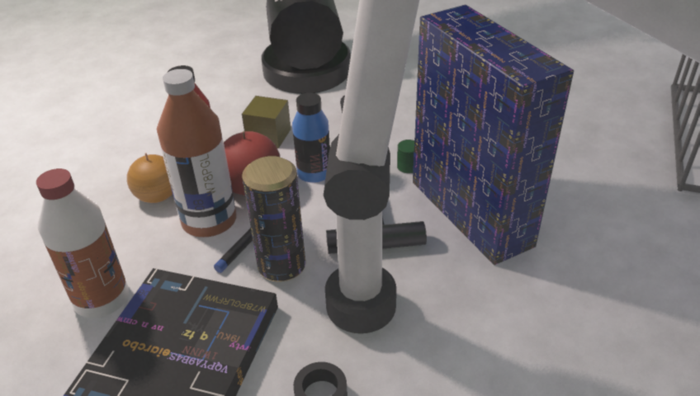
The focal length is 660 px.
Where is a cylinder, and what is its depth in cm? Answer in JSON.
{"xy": [405, 156], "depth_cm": 82.7}
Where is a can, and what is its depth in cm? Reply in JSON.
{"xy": [275, 217], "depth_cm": 64.3}
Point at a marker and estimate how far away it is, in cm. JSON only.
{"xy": [234, 252], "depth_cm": 72.8}
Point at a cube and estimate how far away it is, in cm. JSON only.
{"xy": [267, 118], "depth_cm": 86.7}
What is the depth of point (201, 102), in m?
0.684
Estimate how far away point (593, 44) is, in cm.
110.0
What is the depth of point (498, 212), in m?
0.674
